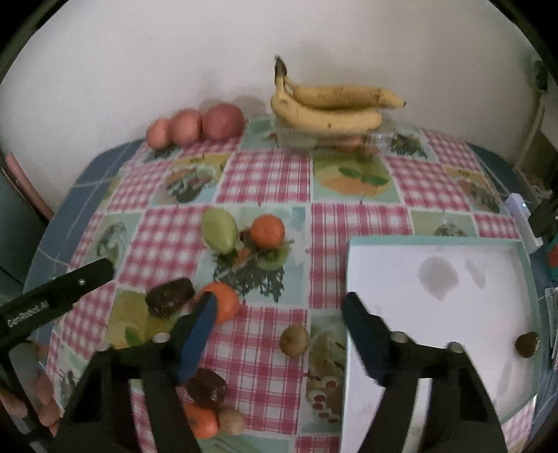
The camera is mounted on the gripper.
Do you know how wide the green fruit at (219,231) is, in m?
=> about 0.039m
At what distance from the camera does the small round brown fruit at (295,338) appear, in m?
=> about 0.160m
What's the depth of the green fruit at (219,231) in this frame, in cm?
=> about 21.5cm
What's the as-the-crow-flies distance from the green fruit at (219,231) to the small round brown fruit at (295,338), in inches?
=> about 5.0in
